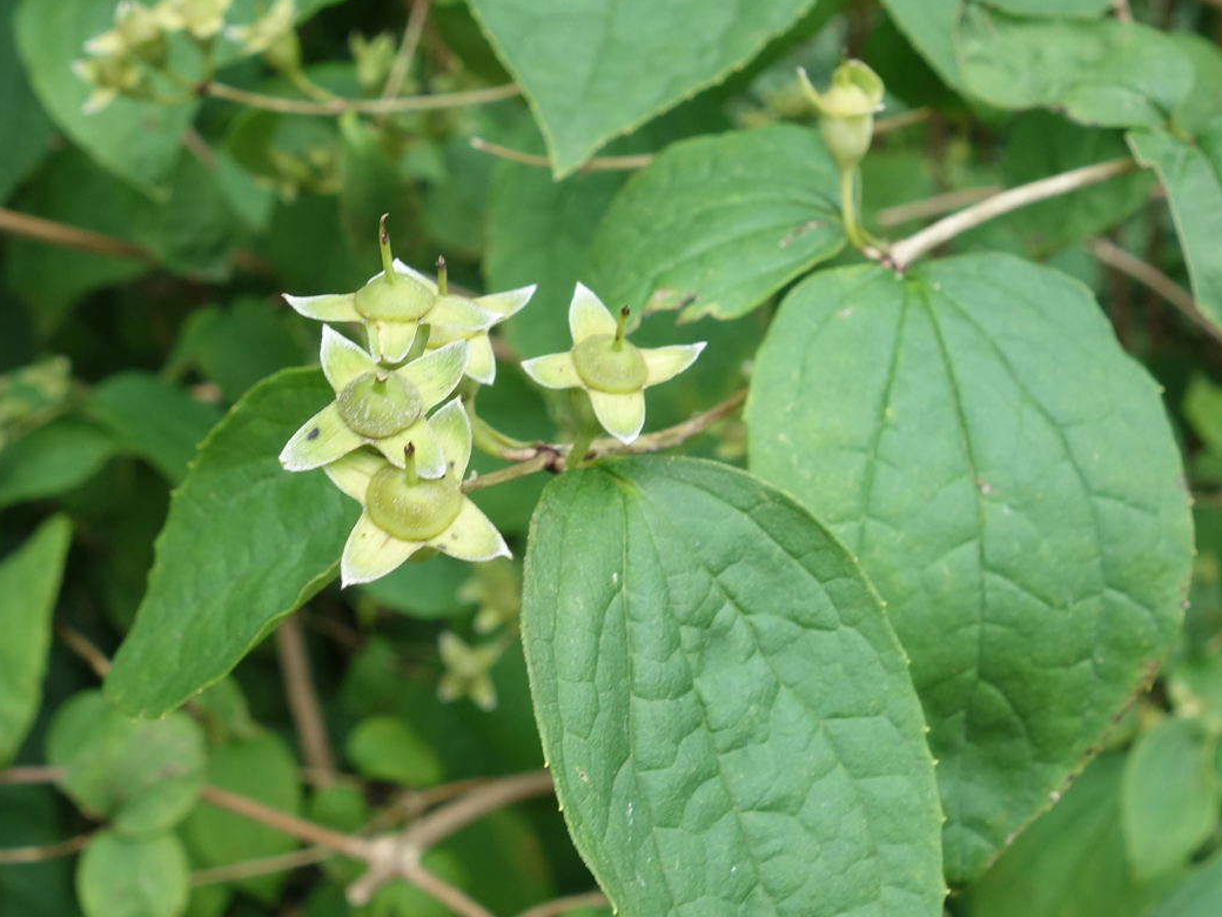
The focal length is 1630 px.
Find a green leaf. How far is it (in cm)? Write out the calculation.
Position in the image: (985, 508)
Edges: (904, 279), (1076, 767)
Size in the image = √((1076 − 904)² + (767 − 279)²) = 517 px
Physical size ≈ 5.4 cm
Distance from the camera = focal length × physical size / size in the image = 1630 × 5.4 / 517 = 17.0 cm
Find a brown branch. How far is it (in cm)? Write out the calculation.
Position in the image: (1002, 206)
Edges: (888, 254), (1130, 159)
Size in the image = √((1130 − 888)² + (254 − 159)²) = 260 px
Physical size ≈ 3.2 cm
Distance from the camera = focal length × physical size / size in the image = 1630 × 3.2 / 260 = 20.1 cm
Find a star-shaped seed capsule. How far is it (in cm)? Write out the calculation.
Position in the image: (417, 307)
Edges: (287, 294), (510, 316)
Size in the image = √((510 − 287)² + (316 − 294)²) = 224 px
Physical size ≈ 2.1 cm
Distance from the camera = focal length × physical size / size in the image = 1630 × 2.1 / 224 = 15.3 cm
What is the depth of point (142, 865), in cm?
25.0
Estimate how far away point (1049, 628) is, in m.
0.168
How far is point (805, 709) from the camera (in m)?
0.154
